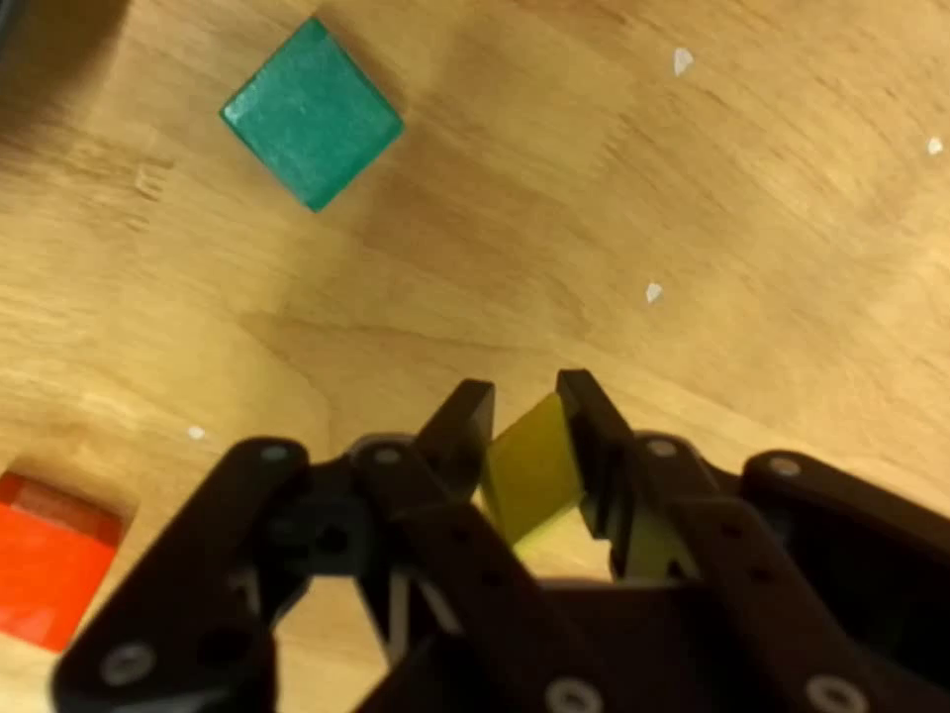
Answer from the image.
> How much is the width of the green cube in cm? Just the number.
3.4
> From where the camera stands, is the flat-faced yellow block or the green cube closer?
flat-faced yellow block
